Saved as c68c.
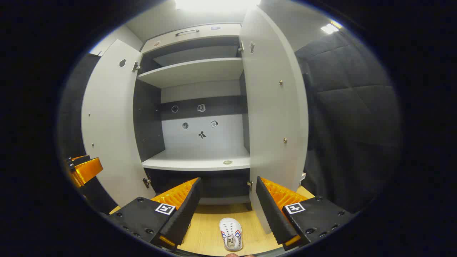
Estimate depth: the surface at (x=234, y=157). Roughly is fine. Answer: 46 cm
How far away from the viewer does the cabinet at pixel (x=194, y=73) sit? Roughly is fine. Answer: 46 cm
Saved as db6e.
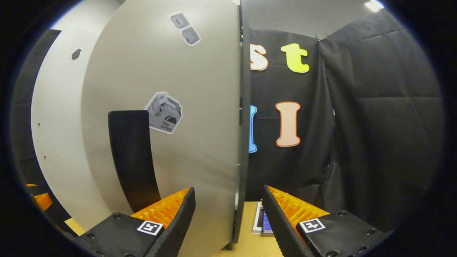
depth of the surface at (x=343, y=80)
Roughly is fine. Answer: 59 cm
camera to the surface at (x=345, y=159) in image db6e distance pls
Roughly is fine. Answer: 61 cm
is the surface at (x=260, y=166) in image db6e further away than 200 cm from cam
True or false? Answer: false
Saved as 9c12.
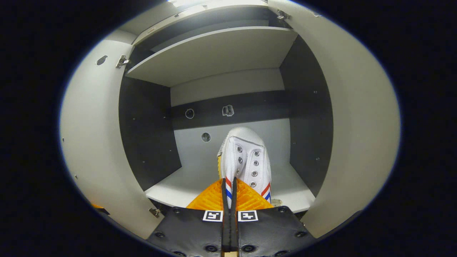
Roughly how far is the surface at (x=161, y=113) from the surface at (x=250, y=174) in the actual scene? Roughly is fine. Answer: 43 cm
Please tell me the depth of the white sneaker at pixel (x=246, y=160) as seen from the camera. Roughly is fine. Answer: 16 cm
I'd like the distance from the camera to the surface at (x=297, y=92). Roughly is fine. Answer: 27 cm
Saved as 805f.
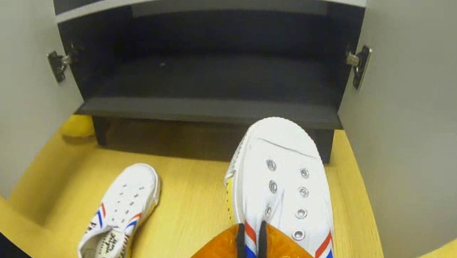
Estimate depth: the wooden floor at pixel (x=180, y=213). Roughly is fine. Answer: 32 cm
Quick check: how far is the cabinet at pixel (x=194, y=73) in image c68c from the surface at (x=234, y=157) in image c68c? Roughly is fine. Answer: 47 cm
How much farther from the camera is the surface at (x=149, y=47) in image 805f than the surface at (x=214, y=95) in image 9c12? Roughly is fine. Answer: 10 cm
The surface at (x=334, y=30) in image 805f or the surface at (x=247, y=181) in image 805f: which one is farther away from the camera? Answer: the surface at (x=334, y=30) in image 805f
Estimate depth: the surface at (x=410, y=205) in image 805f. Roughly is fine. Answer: 14 cm
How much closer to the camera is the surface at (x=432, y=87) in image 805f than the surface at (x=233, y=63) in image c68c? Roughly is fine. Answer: 27 cm
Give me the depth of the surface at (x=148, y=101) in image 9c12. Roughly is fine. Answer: 33 cm
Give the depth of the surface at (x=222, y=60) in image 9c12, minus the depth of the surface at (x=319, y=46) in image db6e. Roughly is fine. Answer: -46 cm
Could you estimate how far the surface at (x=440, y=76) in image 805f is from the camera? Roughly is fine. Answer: 11 cm
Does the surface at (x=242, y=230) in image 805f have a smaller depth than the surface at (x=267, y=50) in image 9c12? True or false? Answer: true
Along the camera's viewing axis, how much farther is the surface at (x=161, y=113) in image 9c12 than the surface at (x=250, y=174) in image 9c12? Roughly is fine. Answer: 25 cm
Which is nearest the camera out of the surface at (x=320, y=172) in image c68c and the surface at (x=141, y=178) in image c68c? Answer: the surface at (x=141, y=178) in image c68c
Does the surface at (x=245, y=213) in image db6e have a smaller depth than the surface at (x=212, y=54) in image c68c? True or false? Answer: false
